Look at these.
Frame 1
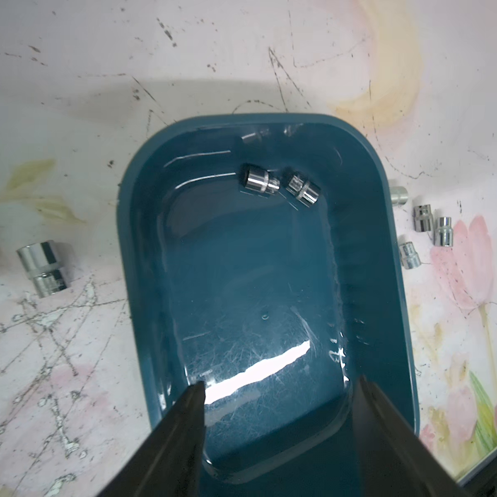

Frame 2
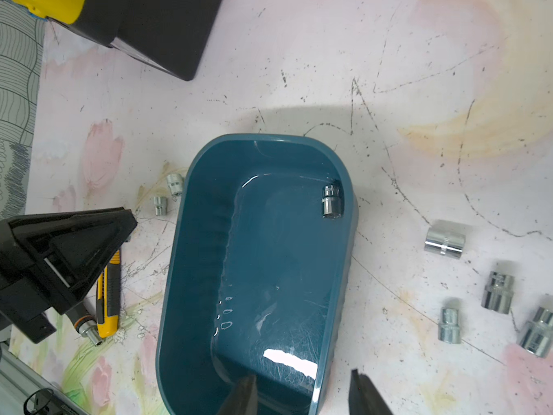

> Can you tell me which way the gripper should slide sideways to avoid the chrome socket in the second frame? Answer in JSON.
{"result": "left"}
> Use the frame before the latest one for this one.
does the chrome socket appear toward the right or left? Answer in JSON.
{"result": "left"}
